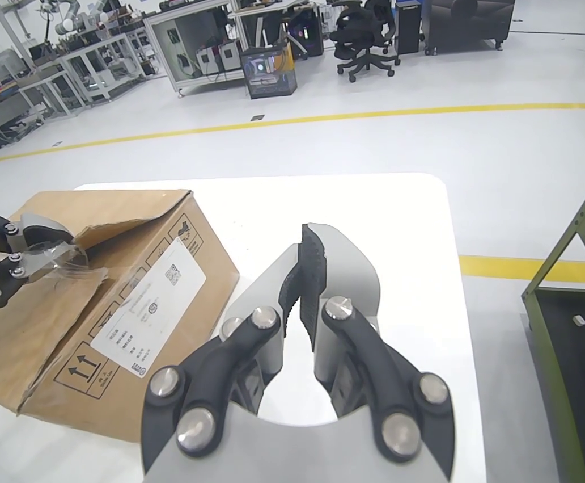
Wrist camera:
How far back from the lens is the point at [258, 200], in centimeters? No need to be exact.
55 centimeters
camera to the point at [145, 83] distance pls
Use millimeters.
4283 millimeters
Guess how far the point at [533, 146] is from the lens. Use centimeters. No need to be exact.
143 centimeters
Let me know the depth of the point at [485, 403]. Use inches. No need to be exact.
28 inches
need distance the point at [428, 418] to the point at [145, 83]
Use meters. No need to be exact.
5.45 meters
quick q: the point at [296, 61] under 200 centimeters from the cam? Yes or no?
no
